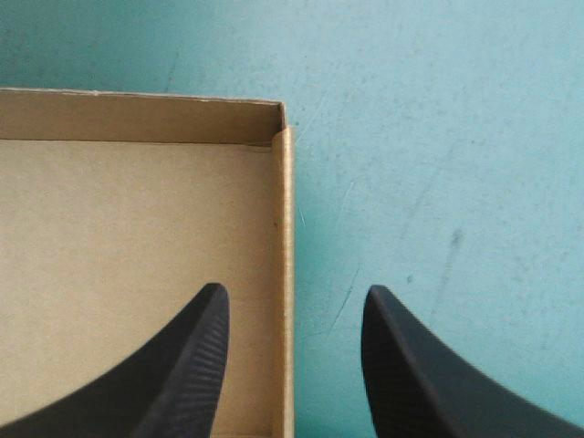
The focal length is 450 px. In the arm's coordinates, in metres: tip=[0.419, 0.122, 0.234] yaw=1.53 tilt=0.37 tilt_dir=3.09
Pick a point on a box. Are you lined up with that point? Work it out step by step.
Box: pixel (119, 220)
Going straight down, the gripper lands at: (290, 254)
Offset right in the image ≈ -0.098 m
Offset up in the image ≈ 0.019 m
Image right, in the arm's axes = (cos(yaw), sin(yaw)) = (cos(1.53), sin(1.53)) = (0.041, 0.999)
Image up, in the arm's axes = (-sin(yaw), cos(yaw)) = (-0.999, 0.041)
Move = offset right × image right + offset up × image up = -0.098 × (0.041, 0.999) + 0.019 × (-0.999, 0.041) = (-0.023, -0.097) m
Target = tip + move = (0.419, 0.122) + (-0.023, -0.097) = (0.396, 0.025) m
Length of the move = √((-0.023)² + (-0.097)²) = 0.100 m
Lined up (within 0.02 m)? 0.100 ≥ 0.02, so no
